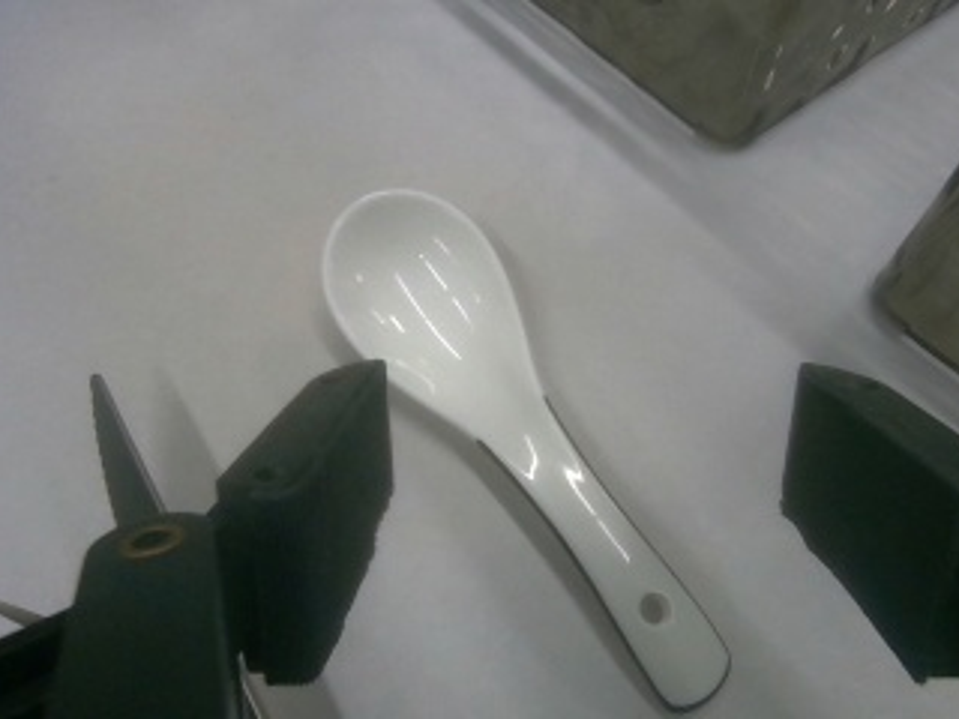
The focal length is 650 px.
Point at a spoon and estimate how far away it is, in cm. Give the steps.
Pixel: (421, 304)
Edges: (347, 208), (712, 626)
Span in the image = √((712 − 347)² + (626 − 208)²) = 555 px
Actual span ≈ 12.5 cm
Depth = focal length × actual span / span in the image = 650 × 12.5 / 555 = 14.6 cm
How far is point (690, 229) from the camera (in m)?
0.185
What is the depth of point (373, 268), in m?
0.162
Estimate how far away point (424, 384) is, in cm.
15.2
